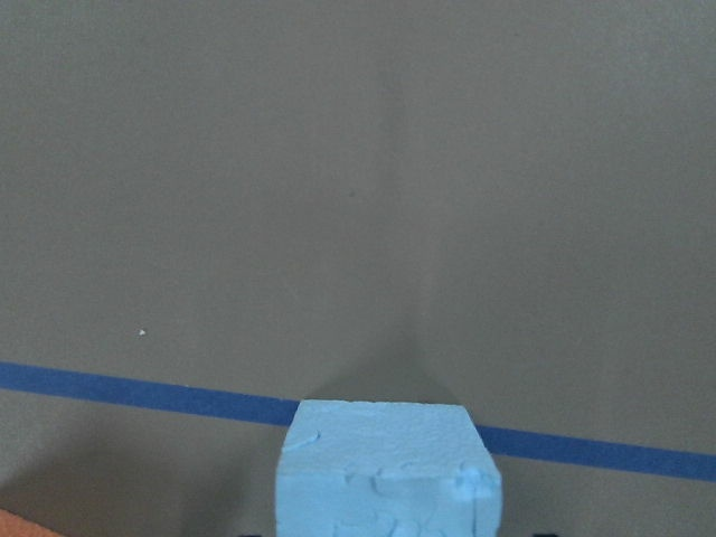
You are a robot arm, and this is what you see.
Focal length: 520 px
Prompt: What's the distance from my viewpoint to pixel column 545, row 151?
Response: 18.0 cm.

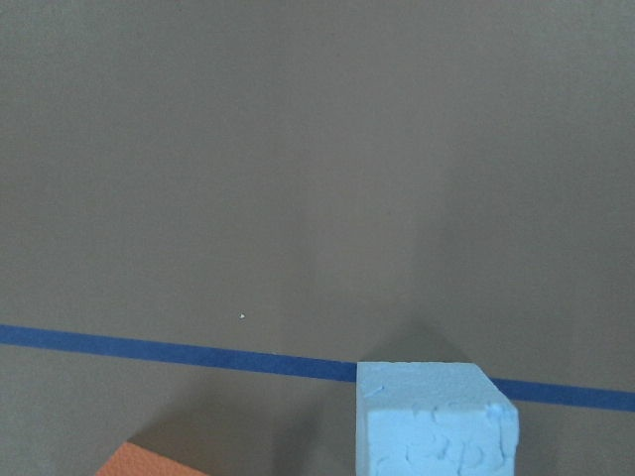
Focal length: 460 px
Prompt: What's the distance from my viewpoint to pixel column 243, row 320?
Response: 23.3 cm.

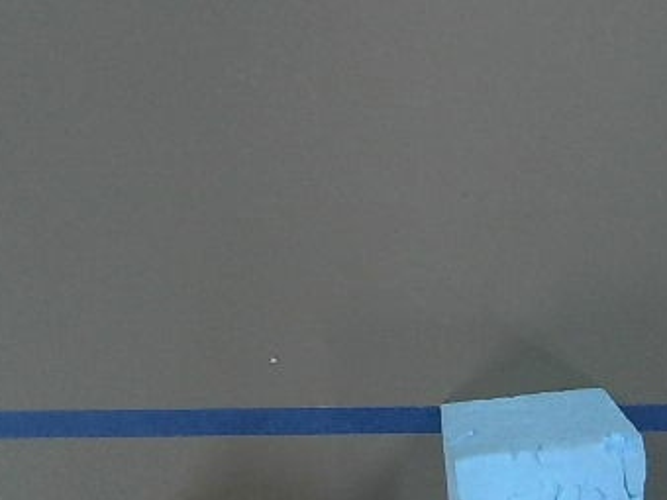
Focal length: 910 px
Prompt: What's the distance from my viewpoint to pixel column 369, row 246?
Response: 32.3 cm.

